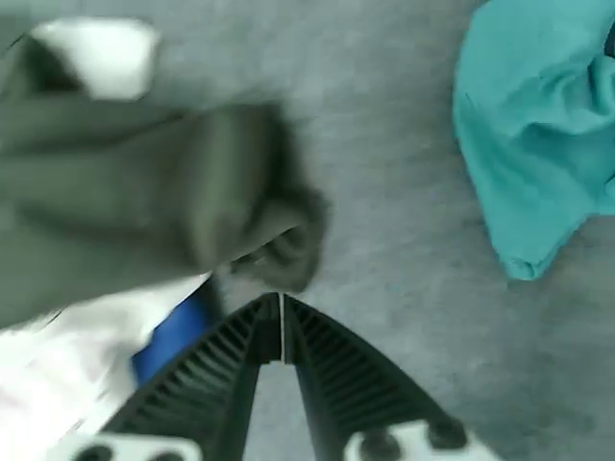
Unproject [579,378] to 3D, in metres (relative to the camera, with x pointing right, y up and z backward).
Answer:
(0.160, -0.086, -0.254)

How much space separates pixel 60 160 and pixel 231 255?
0.295 feet

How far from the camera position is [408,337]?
26.4cm

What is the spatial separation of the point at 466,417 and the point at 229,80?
250mm

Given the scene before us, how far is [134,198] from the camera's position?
0.20 metres

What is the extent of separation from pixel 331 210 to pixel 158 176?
104 mm

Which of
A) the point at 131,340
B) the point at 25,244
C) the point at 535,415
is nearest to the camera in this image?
the point at 25,244

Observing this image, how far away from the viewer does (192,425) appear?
0.08 meters

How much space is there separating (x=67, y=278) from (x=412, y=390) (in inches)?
6.42

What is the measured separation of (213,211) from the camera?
0.21 meters

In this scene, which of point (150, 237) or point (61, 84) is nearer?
point (150, 237)

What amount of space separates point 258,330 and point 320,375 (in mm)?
25

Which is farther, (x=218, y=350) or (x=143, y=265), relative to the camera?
(x=143, y=265)

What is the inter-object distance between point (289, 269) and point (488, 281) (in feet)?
0.39

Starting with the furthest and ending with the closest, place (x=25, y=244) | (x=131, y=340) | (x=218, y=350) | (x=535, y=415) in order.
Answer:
(x=535, y=415)
(x=131, y=340)
(x=25, y=244)
(x=218, y=350)

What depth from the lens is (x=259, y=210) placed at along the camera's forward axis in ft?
0.74

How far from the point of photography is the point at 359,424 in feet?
0.27

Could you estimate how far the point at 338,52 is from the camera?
0.26 m

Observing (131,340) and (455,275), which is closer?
(131,340)

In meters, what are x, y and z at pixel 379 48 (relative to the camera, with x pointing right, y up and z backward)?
(0.043, 0.108, -0.256)

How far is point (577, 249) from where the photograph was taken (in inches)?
9.83

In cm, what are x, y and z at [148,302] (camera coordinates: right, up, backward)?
(-8.2, -3.7, -22.7)

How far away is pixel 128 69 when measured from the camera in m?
0.27
